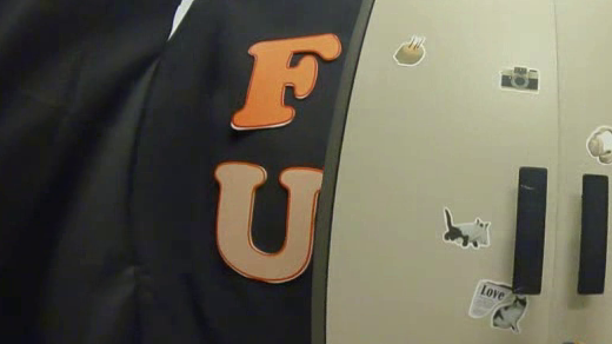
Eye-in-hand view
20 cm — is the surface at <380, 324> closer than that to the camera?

Nope.

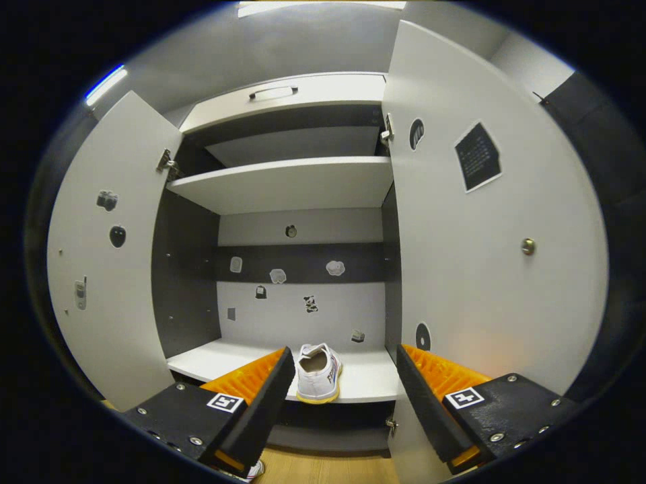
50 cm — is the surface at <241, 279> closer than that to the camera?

Nope.

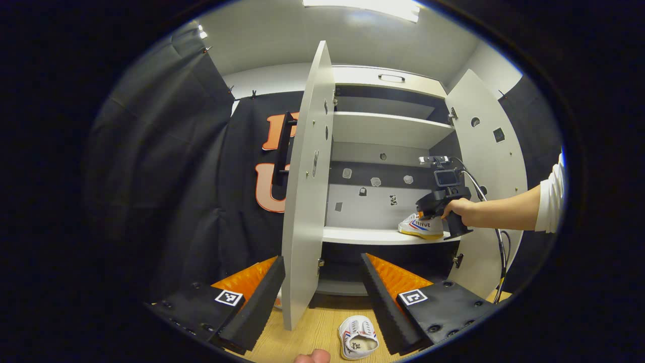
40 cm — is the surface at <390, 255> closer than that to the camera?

Nope.

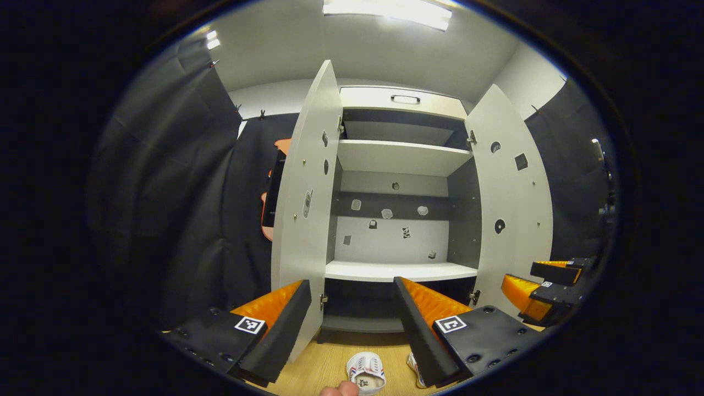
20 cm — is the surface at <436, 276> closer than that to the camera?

Nope.

